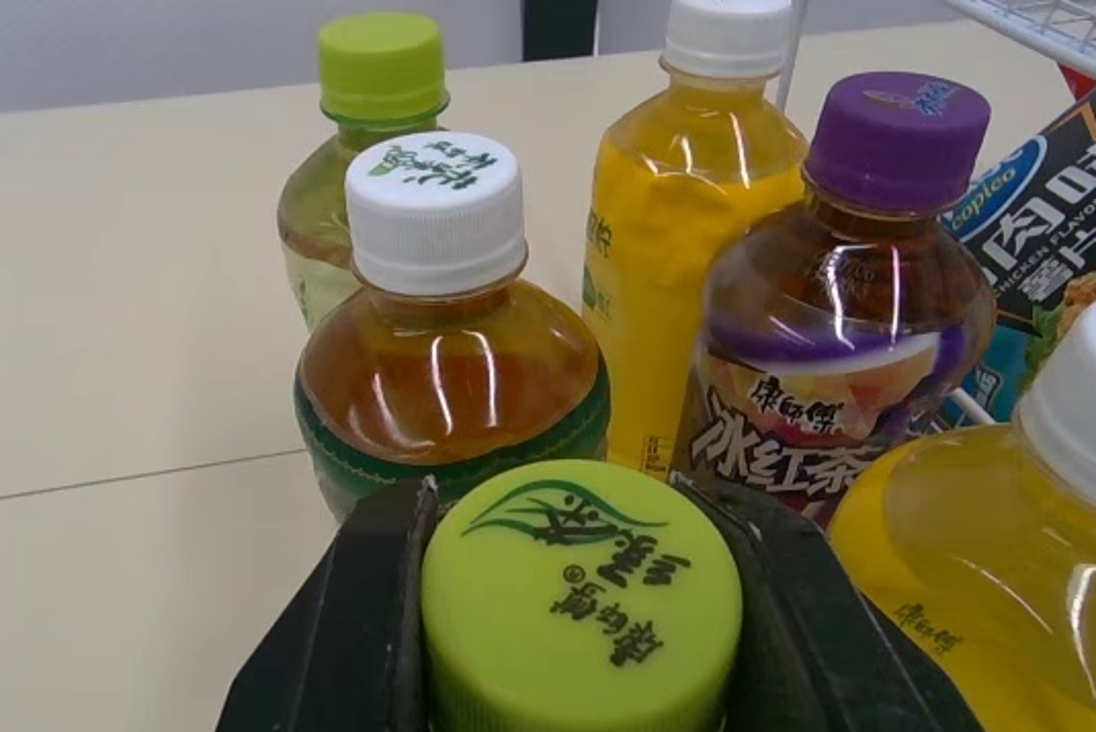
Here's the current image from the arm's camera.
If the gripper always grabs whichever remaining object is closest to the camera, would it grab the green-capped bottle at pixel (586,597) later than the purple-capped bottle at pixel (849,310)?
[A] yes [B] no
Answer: [B]
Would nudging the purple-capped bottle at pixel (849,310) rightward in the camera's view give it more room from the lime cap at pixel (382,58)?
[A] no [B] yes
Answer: [B]
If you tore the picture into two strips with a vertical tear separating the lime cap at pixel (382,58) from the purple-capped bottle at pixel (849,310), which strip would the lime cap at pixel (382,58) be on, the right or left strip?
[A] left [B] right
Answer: [A]
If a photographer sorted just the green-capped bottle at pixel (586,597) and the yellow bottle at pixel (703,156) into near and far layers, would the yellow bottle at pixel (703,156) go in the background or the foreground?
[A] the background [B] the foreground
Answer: [A]
